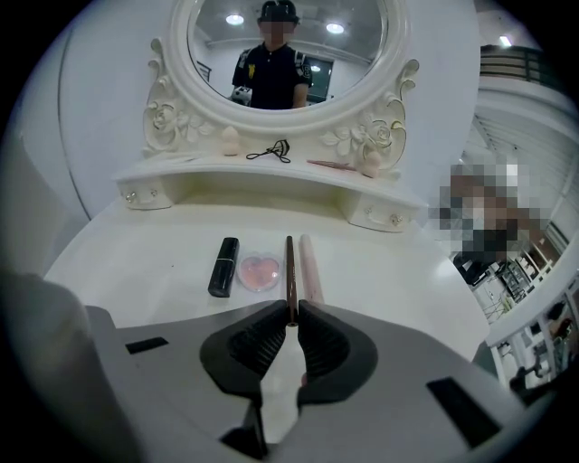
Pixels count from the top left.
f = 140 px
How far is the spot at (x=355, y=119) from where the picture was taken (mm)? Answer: About 229 mm
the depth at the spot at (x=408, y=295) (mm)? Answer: About 156 mm
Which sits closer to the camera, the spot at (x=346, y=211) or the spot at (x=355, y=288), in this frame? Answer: The spot at (x=355, y=288)
